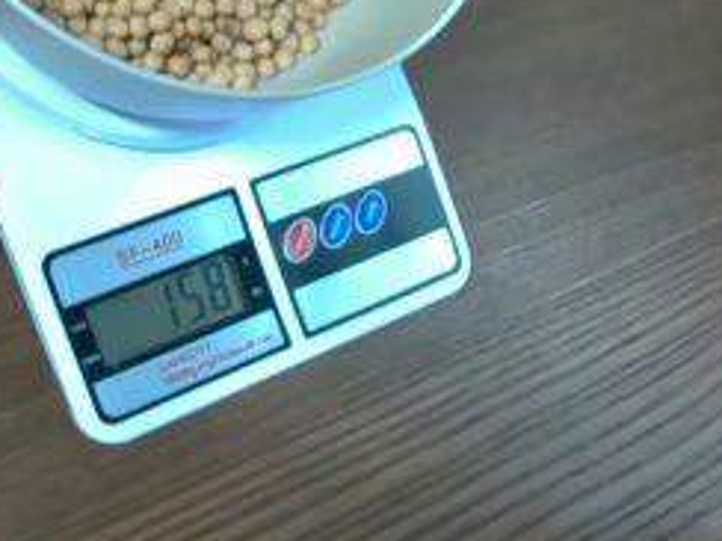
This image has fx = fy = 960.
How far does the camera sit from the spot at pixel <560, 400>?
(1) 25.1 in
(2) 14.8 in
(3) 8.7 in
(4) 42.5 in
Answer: (2) 14.8 in
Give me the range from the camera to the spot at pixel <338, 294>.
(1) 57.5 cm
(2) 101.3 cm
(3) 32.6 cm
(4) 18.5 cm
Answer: (3) 32.6 cm
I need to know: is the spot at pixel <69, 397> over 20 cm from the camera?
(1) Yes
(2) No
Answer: (1) Yes
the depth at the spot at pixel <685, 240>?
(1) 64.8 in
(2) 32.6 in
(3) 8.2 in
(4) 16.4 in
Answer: (4) 16.4 in
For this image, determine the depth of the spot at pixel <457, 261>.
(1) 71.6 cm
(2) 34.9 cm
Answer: (2) 34.9 cm
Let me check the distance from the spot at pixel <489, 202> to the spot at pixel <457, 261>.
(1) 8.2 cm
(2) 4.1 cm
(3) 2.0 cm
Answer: (2) 4.1 cm
